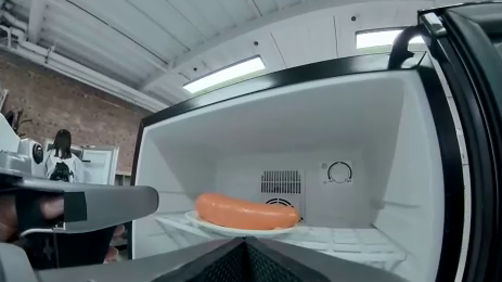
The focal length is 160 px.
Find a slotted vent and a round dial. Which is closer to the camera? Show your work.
Slotted vent: pixel (280, 182), depth ≈ 34.1 cm
Round dial: pixel (337, 172), depth ≈ 28.9 cm
Compare the depths: 28.9 < 34.1
Answer: round dial
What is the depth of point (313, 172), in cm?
31.1
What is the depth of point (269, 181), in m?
0.352
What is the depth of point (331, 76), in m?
0.129
